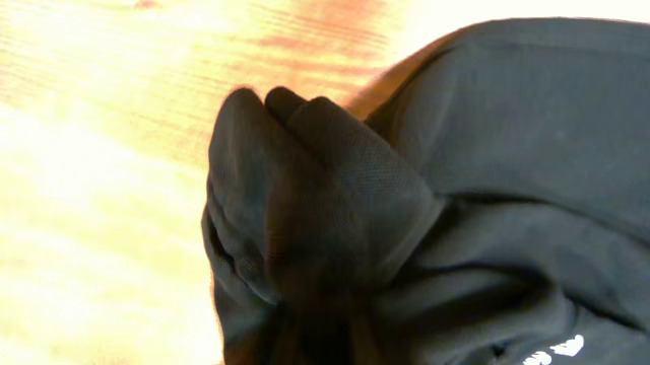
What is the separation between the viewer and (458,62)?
7.80 inches

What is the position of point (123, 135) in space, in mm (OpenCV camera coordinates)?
(-172, -41, 277)

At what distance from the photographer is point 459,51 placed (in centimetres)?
19.9

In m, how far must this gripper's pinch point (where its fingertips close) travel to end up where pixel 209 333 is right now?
0.28

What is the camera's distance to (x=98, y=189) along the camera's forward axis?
0.30m

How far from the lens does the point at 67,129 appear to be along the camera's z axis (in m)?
0.29

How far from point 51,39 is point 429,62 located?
0.30m

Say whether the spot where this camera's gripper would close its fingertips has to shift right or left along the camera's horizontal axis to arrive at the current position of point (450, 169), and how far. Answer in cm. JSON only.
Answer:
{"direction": "right", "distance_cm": 8.0}

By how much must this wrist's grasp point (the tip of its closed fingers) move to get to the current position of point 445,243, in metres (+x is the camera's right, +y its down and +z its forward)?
(0.079, 0.006, 0.119)

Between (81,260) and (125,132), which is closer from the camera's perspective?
(125,132)

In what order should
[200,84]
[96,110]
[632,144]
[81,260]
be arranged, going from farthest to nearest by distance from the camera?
[81,260], [96,110], [200,84], [632,144]

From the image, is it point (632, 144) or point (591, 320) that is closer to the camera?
point (632, 144)

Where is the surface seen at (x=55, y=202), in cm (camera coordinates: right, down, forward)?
(-25.9, 1.8, 31.2)

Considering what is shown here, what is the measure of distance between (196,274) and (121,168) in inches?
4.53

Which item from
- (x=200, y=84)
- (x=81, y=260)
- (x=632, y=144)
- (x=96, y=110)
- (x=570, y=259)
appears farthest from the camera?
(x=81, y=260)

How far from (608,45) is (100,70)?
1.167 ft

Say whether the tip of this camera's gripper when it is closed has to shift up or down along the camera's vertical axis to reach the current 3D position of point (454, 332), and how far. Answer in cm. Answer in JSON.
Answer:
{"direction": "down", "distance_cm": 6.5}

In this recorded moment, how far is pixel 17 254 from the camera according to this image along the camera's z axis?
1.122 feet

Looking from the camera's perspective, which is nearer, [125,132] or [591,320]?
[591,320]

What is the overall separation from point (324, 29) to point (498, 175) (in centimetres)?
15.0

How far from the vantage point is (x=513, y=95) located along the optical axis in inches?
7.72

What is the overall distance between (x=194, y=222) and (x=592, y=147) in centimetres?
29.6

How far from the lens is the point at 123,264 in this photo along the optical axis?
317 mm

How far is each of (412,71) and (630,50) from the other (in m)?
0.12

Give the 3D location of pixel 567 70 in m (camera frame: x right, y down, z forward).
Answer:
(0.140, -0.066, 0.190)

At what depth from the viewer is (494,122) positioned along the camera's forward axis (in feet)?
0.66

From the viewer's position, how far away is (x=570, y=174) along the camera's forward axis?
0.20 m
